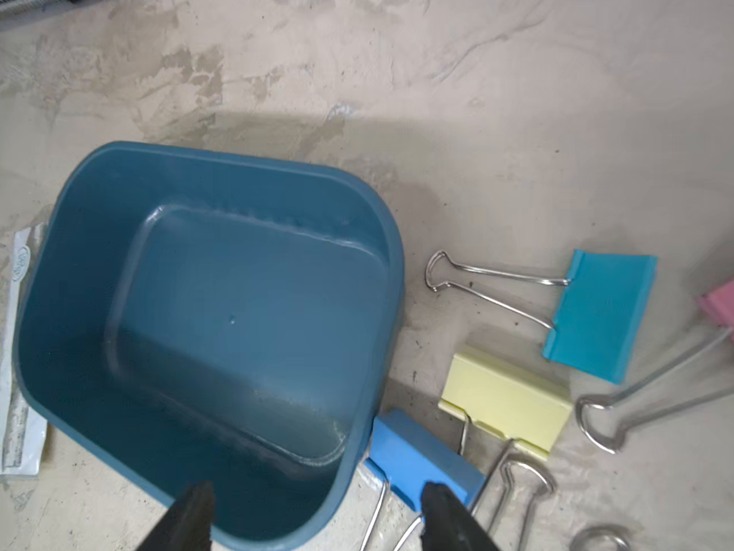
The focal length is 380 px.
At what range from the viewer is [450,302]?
218mm

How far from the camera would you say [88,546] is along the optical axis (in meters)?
0.250

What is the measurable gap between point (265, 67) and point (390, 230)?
0.202 meters

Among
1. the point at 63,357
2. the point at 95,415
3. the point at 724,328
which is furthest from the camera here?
the point at 63,357

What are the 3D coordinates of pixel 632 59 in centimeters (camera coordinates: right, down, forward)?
(13.3, -10.2, 21.9)

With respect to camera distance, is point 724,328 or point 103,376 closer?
point 724,328

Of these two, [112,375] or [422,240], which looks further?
[112,375]

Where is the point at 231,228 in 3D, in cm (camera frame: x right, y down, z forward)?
(-10.0, -3.2, 27.2)

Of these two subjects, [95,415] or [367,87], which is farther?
[367,87]

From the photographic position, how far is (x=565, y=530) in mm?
182

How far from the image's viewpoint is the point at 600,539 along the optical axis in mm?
177

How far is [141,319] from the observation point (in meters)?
0.279

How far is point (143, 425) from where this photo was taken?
0.732 feet

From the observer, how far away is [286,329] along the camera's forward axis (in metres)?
0.242

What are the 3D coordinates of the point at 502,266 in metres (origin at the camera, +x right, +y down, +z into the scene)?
(0.070, -0.004, 0.214)

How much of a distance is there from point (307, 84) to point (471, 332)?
0.197 m

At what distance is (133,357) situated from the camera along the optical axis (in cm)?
27.2

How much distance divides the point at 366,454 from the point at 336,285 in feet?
0.303

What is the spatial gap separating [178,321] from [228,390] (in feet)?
0.223

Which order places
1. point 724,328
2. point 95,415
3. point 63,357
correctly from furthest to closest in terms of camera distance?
point 63,357, point 95,415, point 724,328

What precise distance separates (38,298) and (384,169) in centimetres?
24.7

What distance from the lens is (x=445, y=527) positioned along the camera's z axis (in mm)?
81

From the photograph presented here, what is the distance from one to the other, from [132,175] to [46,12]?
35.9cm
